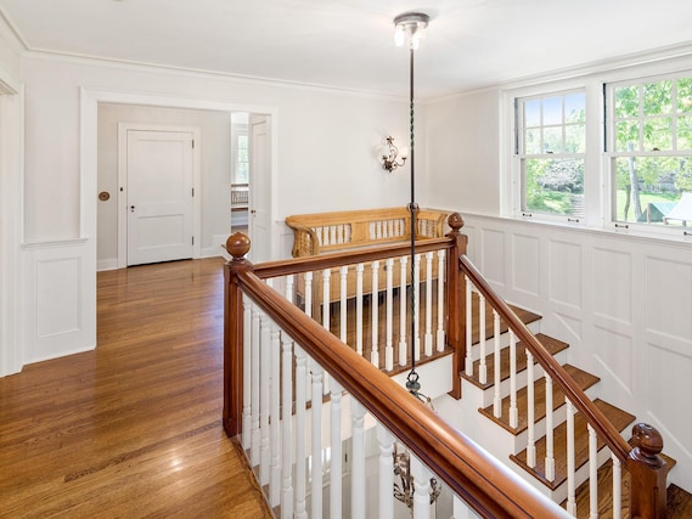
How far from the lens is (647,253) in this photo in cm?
346

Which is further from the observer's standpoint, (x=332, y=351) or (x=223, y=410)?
(x=223, y=410)

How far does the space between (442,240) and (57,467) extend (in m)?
2.49

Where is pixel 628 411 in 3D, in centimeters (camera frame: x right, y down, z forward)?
(238, 128, 368)

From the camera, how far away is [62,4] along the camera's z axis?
2503mm

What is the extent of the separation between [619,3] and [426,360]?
8.15 feet

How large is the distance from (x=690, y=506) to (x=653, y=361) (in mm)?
1035

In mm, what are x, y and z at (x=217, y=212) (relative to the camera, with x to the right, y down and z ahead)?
(-2132, -785, 7329)

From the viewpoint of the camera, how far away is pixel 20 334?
10.7 feet

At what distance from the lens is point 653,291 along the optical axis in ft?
11.3

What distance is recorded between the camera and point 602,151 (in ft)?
12.7

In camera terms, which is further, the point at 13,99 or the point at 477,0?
the point at 13,99

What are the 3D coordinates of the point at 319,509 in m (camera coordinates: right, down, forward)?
(-0.08, 0.79, 1.40)

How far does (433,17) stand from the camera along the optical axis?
8.77 ft

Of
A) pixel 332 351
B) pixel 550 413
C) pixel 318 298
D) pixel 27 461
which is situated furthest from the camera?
pixel 318 298

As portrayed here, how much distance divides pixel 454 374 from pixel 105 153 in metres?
5.63

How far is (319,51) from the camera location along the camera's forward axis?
3398 millimetres

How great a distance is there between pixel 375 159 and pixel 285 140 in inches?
46.0

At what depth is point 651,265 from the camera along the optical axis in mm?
3444

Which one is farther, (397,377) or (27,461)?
(397,377)

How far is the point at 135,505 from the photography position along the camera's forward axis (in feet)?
6.18

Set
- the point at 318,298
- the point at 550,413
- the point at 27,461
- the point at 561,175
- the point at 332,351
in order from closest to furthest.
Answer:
1. the point at 332,351
2. the point at 27,461
3. the point at 550,413
4. the point at 318,298
5. the point at 561,175

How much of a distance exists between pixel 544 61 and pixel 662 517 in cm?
347
